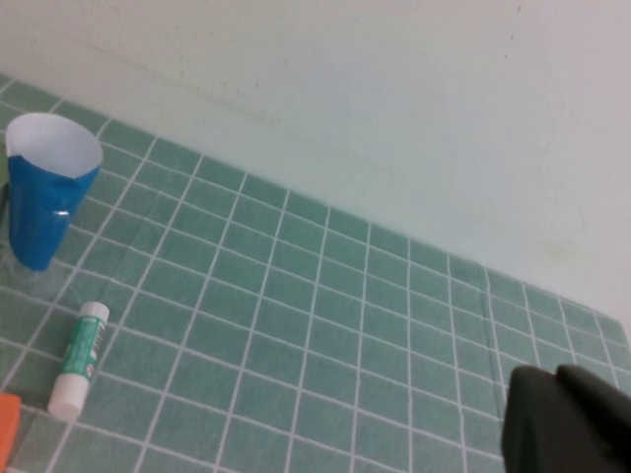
### From end to end, how long is the glue stick?
Physically, the glue stick is about 8.6 cm in length.

### When you look at this photo, can you tell me which of the two, the dark-blue cup or the green gridded table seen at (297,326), is positioned farther away from the camera that took it?
Of the dark-blue cup and the green gridded table, the more distant from the viewpoint is the green gridded table.

### Any idea how wide the glue stick is?
To grasp the glue stick, the gripper must open about 2.0 cm.

### camera to the glue stick distance pls
The photo places the glue stick at a depth of 39.7 cm.

